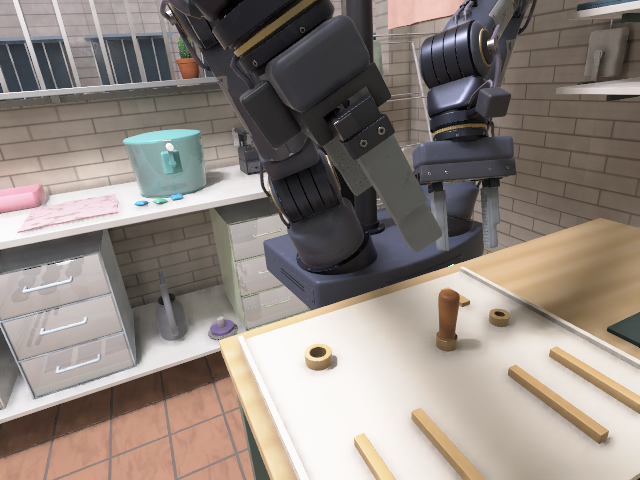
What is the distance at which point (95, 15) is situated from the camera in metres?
1.58

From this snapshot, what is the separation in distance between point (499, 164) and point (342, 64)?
0.34 meters

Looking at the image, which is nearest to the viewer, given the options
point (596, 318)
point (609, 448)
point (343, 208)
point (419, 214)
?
point (419, 214)

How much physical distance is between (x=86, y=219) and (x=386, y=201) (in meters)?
1.34

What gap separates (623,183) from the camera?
1.36 m

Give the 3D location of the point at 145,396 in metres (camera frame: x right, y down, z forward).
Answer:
(-0.725, 0.650, 1.659)

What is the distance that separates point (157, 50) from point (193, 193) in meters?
6.16

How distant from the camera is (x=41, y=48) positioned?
19.232ft

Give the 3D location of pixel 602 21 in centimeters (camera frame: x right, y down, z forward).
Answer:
(92.6, -71.6, 130.9)

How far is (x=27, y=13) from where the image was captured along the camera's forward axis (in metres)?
5.86

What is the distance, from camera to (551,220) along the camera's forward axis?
1.64 meters

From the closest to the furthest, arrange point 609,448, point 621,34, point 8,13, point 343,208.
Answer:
point 609,448
point 343,208
point 621,34
point 8,13

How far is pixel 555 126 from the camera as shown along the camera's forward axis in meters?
1.53

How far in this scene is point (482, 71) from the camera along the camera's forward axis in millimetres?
464

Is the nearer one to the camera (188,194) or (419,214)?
(419,214)

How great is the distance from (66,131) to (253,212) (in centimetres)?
82.9

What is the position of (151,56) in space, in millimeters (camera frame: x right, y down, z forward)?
(-2734, -2978, 6480)

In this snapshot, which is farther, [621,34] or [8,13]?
[8,13]

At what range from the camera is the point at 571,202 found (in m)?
1.55

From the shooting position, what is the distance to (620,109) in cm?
132.0

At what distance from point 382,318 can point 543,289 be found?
28.5cm

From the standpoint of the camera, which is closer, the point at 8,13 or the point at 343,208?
the point at 343,208

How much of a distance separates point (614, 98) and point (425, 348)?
883 mm
